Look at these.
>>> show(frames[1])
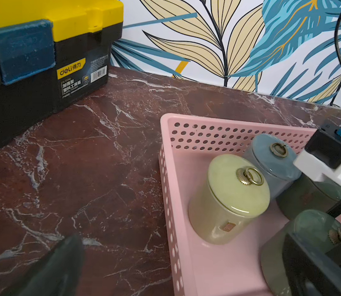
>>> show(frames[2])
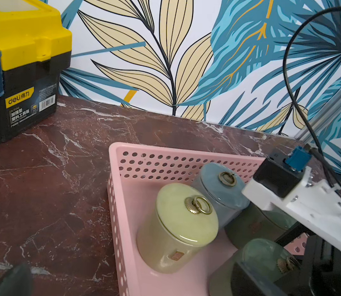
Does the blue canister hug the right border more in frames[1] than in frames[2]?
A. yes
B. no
A. yes
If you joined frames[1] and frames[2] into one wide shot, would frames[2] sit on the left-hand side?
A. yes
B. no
B. no
